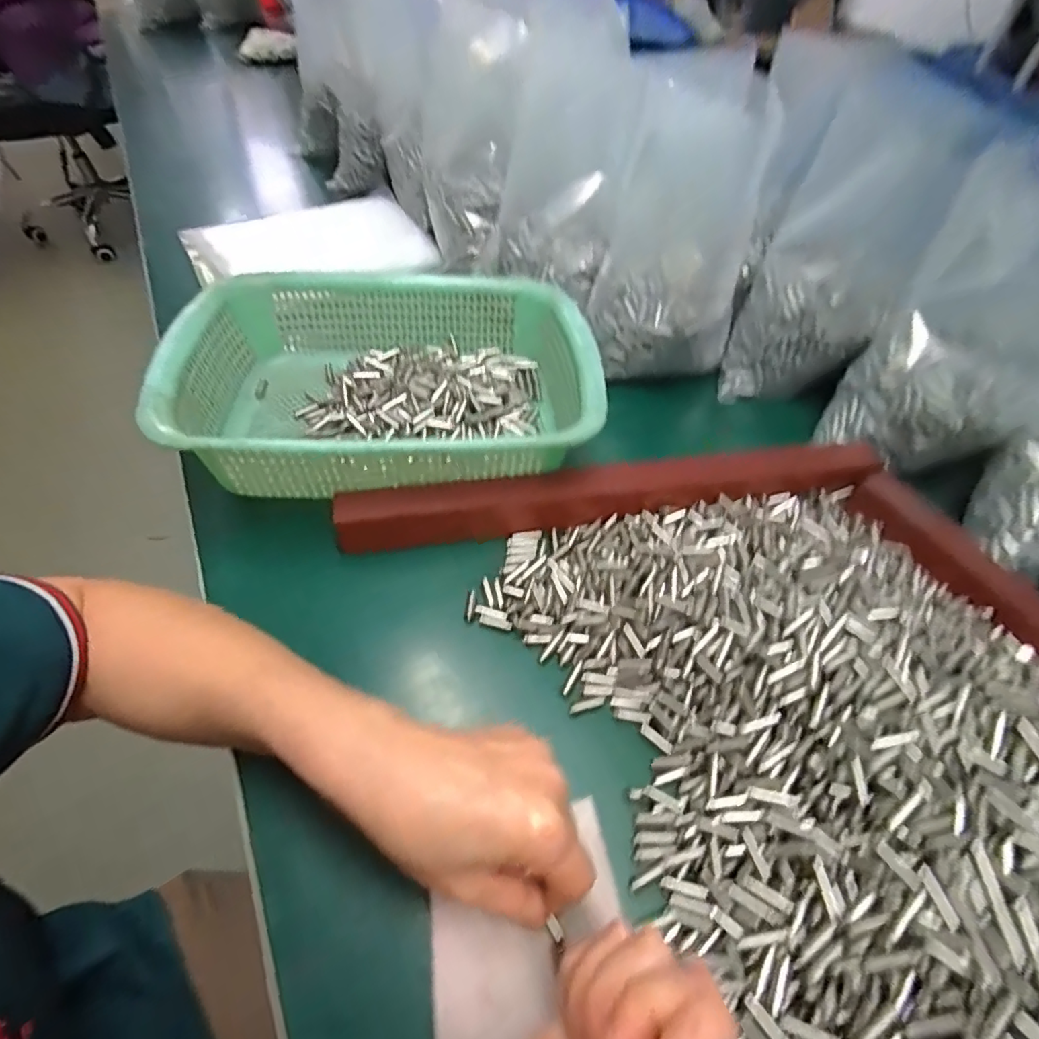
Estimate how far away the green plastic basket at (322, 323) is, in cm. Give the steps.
Edges: (140, 387), (606, 384)
Actual span ≈ 36.3 cm
Span in pixels = sqrt((606 - 140)^2 + (387 - 384)^2) = 466 px
Focal length ≈ 540 px
Distance = focal length * actual span / span in pixels = 540 * 36.3 / 466 = 42.1 cm
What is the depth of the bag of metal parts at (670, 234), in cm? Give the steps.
Edges: (714, 50), (651, 377)
Actual span ≈ 27.8 cm
Span in pixels = sqrt((714 - 651)^2 + (377 - 50)^2) = 333 px
Distance = focal length * actual span / span in pixels = 540 * 27.8 / 333 = 45.1 cm
